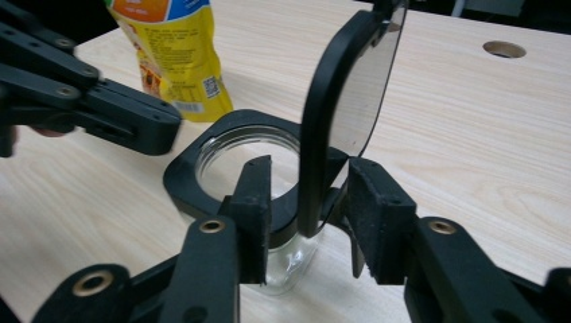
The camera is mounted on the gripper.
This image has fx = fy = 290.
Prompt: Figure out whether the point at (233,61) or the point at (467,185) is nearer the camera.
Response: The point at (467,185) is nearer the lens.

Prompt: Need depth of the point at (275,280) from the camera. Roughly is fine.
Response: It's roughly 186 mm from the lens.

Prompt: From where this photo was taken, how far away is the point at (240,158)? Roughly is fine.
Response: Somewhere near 266 mm.

